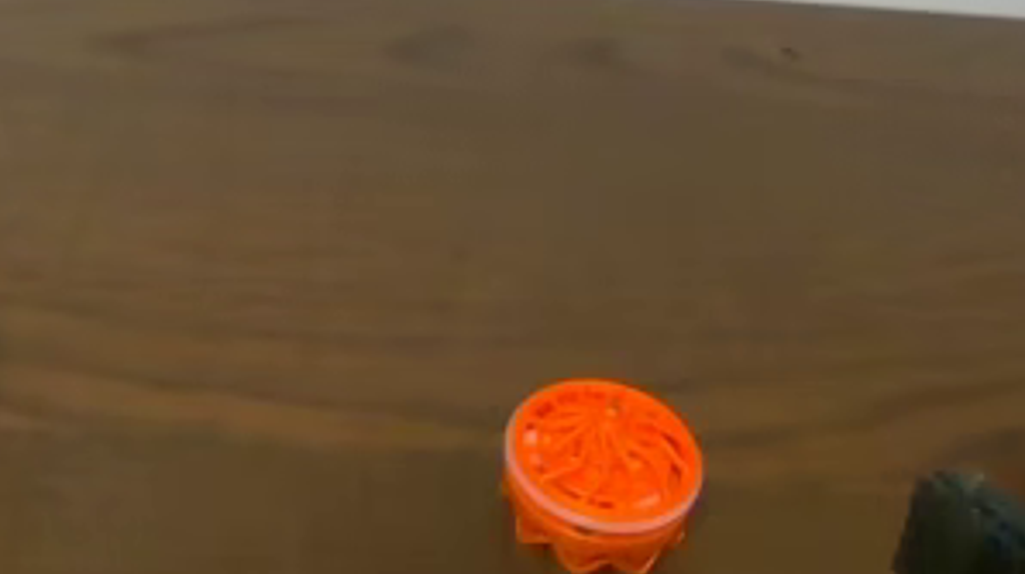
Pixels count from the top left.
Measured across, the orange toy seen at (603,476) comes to 50 mm.
